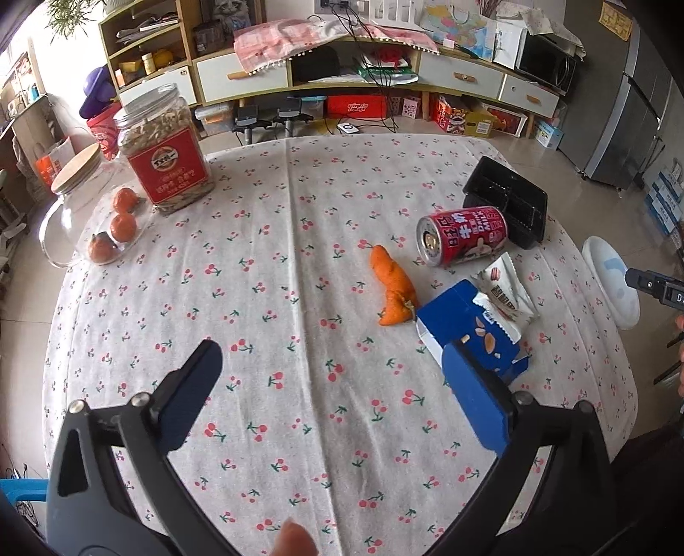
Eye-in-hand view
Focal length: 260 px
Q1. Is the point at (209, 87) further back in the scene than the point at (541, 255)?
A: Yes
B: No
A1. A: Yes

Q2. Kindly provide the distance between the point at (352, 334) and the point at (187, 329).
A: 0.15 m
B: 0.08 m
A2. A: 0.15 m

Q3. So how far away from us is the point at (187, 329) in this picture?
A: 0.03 m
B: 0.11 m
C: 0.06 m
D: 0.21 m
A3. D: 0.21 m

Q4. Find the distance between the point at (352, 334) and the camera.
A: 0.21 m
B: 0.11 m
C: 0.06 m
A4. A: 0.21 m

Q5. Give me the range from the camera to the point at (346, 314).
A: 0.44 m
B: 0.22 m
A5. B: 0.22 m

Q6. Please compare the point at (393, 104) and the point at (156, 114) and say which is nearer to the camera.
A: the point at (393, 104)
B: the point at (156, 114)
A6. B: the point at (156, 114)

